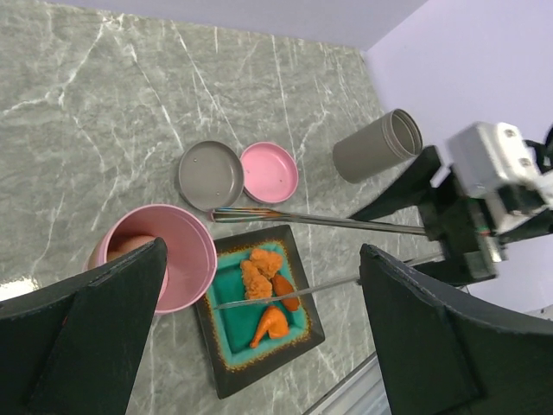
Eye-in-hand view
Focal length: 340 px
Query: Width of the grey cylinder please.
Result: Around 94 millimetres, I'd say.
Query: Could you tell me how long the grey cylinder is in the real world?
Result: It comes to about 185 millimetres.
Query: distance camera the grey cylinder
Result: Maybe 632 millimetres.
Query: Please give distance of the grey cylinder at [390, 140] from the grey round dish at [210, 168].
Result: About 339 millimetres, straight-line.
